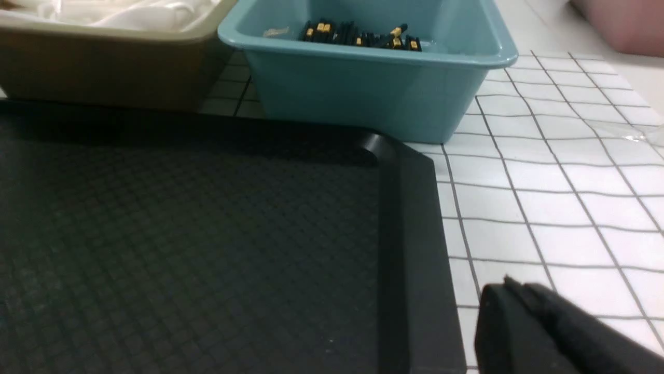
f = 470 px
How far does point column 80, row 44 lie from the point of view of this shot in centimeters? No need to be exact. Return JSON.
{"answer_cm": 36}
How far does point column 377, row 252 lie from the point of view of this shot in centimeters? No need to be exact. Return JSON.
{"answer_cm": 30}
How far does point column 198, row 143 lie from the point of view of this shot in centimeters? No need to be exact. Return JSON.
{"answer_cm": 39}
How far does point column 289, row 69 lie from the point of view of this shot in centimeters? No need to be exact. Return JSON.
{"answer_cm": 36}
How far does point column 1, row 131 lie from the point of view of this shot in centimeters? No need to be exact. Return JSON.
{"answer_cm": 40}
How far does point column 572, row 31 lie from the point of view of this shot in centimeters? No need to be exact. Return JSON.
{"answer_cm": 65}
